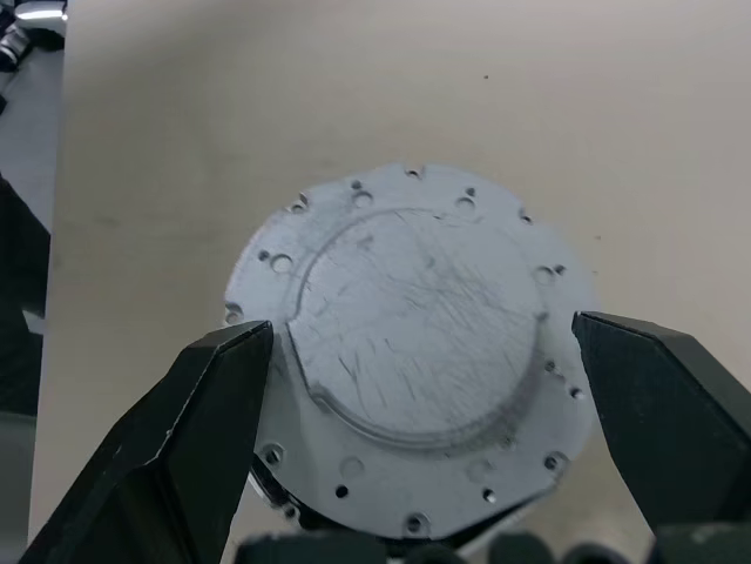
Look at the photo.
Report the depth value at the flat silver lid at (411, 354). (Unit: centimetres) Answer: 9.8
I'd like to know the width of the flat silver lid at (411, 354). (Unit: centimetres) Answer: 6.6
